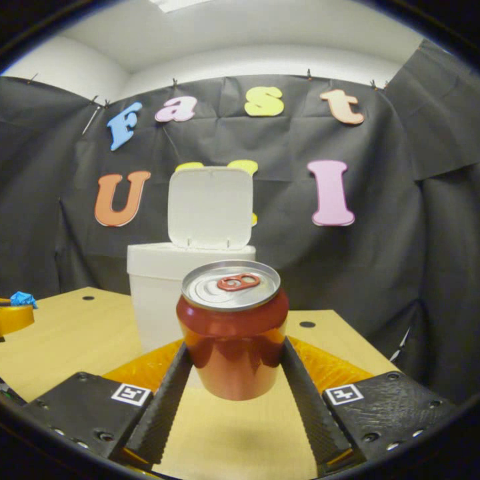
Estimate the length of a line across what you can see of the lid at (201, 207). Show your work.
Actual size ≈ 19.3 cm
Edges: (167, 206), (251, 209)
Size in pixels = √((251 − 167)² + (209 − 206)²) = 84 px
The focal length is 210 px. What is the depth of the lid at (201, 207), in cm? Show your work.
Distance from the camera = focal length × actual size ÷ size in pixels = 210 × 19.3 ÷ 84 = 48.2 cm
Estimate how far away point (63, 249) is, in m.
0.868
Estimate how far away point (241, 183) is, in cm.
45.3
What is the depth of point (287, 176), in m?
0.799
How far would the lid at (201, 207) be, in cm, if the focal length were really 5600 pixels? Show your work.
Distance from the camera = focal length × actual size ÷ size in pixels = 5600 × 19.3 ÷ 84 = 1286.7 cm
